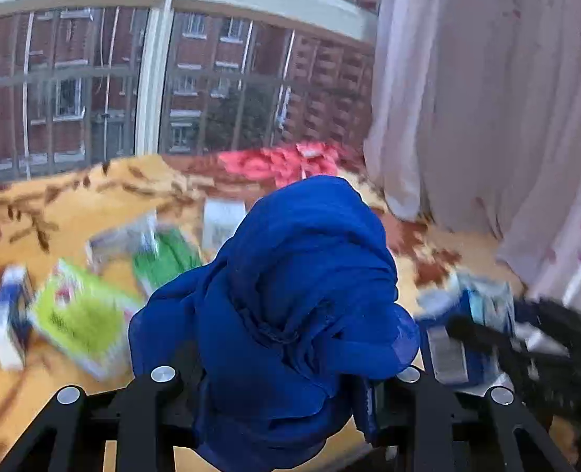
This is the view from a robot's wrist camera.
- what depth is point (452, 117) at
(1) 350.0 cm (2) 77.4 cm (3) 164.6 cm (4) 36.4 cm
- (2)
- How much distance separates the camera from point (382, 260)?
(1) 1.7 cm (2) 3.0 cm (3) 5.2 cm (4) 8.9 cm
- (4)
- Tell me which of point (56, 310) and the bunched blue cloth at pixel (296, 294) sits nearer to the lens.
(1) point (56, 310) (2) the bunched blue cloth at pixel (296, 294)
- (2)
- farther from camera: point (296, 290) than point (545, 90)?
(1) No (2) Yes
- (1)
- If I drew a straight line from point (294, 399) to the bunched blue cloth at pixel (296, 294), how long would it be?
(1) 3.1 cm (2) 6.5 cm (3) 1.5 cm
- (1)
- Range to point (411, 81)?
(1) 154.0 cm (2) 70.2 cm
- (2)
